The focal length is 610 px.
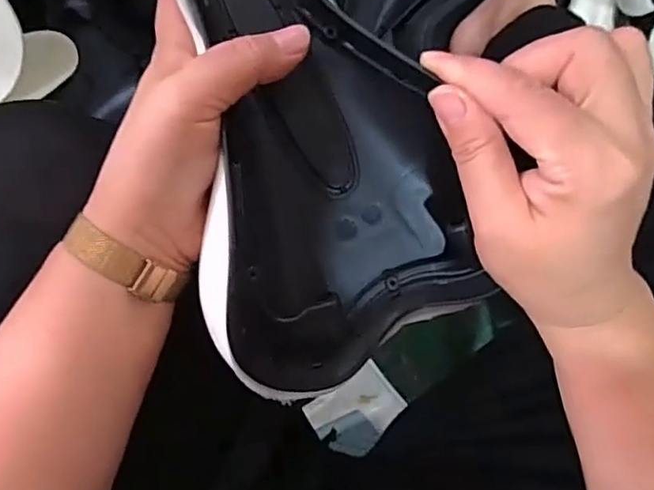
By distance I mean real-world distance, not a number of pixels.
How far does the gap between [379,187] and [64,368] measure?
0.526ft

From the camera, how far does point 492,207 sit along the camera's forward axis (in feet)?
0.807

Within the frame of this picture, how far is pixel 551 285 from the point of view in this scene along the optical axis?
9.66 inches

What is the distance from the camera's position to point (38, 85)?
0.455m

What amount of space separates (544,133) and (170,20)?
0.172m

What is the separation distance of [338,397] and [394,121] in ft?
1.158

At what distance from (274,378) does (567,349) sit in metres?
0.130

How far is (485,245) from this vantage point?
257 millimetres

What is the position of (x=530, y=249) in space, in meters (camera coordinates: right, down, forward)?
(0.077, 0.001, 0.237)

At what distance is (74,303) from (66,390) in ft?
0.117

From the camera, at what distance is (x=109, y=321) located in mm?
251

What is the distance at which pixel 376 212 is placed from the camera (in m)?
0.290

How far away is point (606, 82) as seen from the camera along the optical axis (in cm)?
23.1

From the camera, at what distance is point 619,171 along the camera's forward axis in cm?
22.2

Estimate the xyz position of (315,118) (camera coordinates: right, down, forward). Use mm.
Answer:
(-6, -59, 278)

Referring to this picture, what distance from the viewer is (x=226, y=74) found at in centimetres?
23.7

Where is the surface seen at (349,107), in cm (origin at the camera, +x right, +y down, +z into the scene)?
(0.9, -6.4, 28.0)
